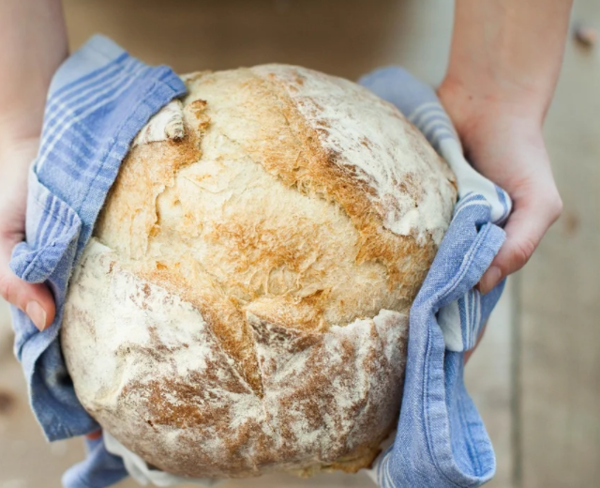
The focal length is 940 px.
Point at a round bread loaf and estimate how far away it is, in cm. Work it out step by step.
Location: (259, 276)
Endpoints: (166, 470), (349, 82)
Size in the image = √((349 - 166)² + (470 - 82)²) = 429 px
Physical size ≈ 24.5 cm
Depth = focal length × physical size / size in the image = 940 × 24.5 / 429 = 53.7 cm
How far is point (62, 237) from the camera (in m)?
0.535
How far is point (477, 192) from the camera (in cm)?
58.2
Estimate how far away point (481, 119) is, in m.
0.658
